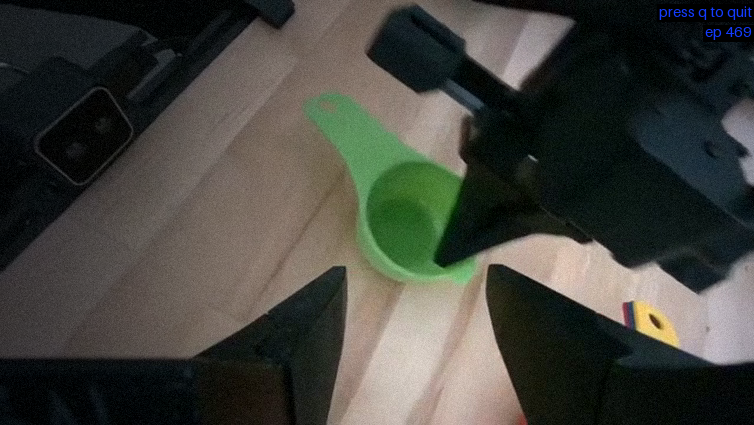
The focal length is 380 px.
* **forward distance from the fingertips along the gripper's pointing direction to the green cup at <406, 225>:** 13 cm.
